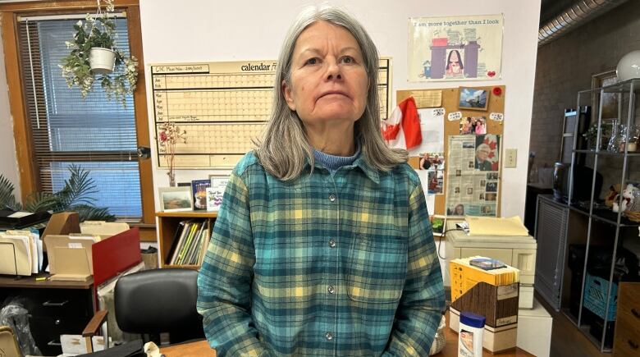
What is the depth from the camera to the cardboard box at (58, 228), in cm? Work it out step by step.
Edges: (42, 236), (79, 216)
True size parallel to the image plane ≈ 28.4 cm
Size in pixels = √((79 − 42)² + (236 − 216)²) = 42 px
Focal length ≈ 360 px
Depth = focal length × true size ÷ size in pixels = 360 × 28.4 ÷ 42 = 243.4 cm
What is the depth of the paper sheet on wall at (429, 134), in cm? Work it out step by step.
Edges: (427, 108), (427, 153)
True size parallel to the image plane ≈ 30.5 cm
Size in pixels = 153 − 108 = 45 px
Depth = focal length × true size ÷ size in pixels = 360 × 30.5 ÷ 45 = 244.0 cm
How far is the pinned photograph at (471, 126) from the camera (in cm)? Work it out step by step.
Edges: (460, 125), (486, 125)
True size parallel to the image plane ≈ 17.7 cm
Size in pixels = 486 − 460 = 26 px
Depth = focal length × true size ÷ size in pixels = 360 × 17.7 ÷ 26 = 245.1 cm
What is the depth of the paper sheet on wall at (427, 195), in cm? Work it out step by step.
Edges: (419, 169), (432, 214)
True size parallel to the image plane ≈ 32.7 cm
Size in pixels = √((432 − 419)² + (214 − 169)²) = 47 px
Depth = focal length × true size ÷ size in pixels = 360 × 32.7 ÷ 47 = 250.5 cm
